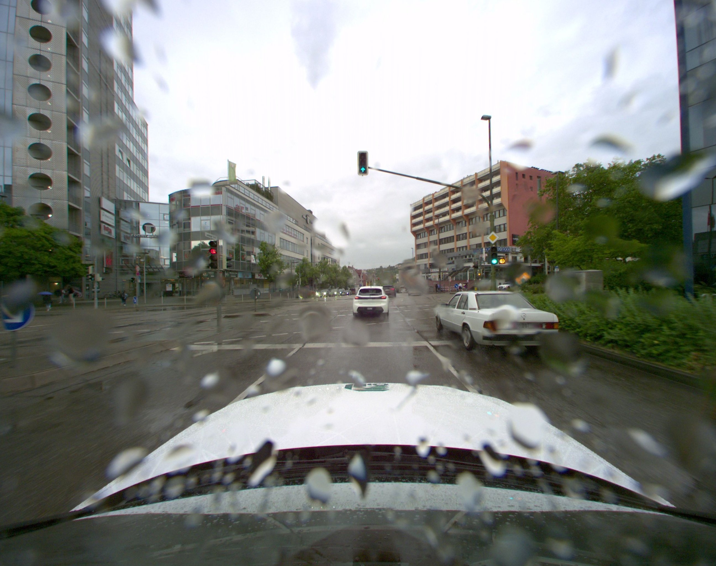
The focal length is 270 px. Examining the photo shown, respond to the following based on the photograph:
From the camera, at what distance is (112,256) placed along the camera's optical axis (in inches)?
1715

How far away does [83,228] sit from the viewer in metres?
35.5

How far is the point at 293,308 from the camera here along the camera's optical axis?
709 inches

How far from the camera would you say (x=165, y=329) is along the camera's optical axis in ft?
32.5

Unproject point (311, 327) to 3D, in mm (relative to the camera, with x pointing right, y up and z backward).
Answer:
(-1855, -1633, -9562)

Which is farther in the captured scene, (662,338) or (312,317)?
(312,317)

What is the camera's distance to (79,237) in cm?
3491

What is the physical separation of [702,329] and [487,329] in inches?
125

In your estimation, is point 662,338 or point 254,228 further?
point 254,228

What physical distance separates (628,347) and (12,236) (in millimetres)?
43330

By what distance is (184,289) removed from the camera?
42.1 metres

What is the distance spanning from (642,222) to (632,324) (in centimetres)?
2703

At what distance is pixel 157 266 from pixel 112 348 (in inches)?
2010

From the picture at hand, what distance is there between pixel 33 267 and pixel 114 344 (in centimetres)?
3256

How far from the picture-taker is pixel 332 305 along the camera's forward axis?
66.2 ft

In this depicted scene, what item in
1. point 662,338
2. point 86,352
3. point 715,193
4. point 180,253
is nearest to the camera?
point 662,338

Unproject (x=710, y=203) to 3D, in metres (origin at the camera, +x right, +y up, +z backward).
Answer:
(15.49, 3.44, -11.93)

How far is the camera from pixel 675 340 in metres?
4.59

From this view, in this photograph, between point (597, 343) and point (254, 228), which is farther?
point (254, 228)

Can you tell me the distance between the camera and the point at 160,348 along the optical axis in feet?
21.2

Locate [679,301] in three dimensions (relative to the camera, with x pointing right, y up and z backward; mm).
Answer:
(5822, -360, -4930)

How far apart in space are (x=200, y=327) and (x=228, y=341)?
11.0ft

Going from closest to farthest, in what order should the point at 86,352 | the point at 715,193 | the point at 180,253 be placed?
the point at 86,352 → the point at 715,193 → the point at 180,253
